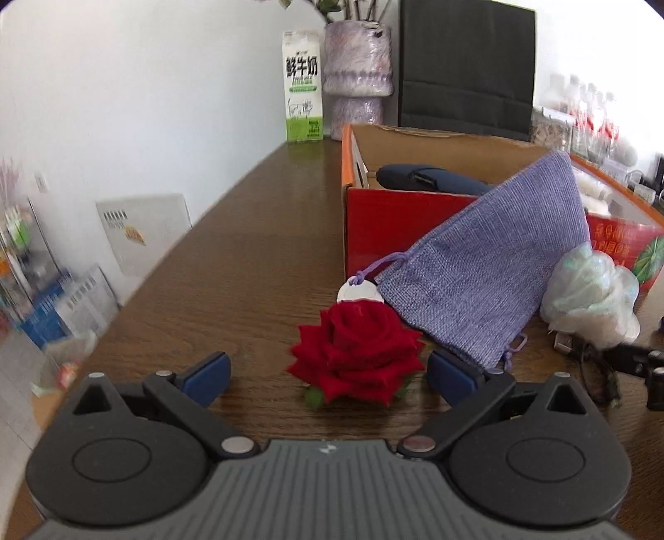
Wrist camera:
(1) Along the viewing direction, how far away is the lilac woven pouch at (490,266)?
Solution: 17.3 centimetres
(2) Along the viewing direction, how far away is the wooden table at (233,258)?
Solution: 24.8 centimetres
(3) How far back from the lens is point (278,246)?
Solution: 26.0 centimetres
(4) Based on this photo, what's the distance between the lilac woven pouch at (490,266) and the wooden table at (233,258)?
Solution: 19.4 centimetres
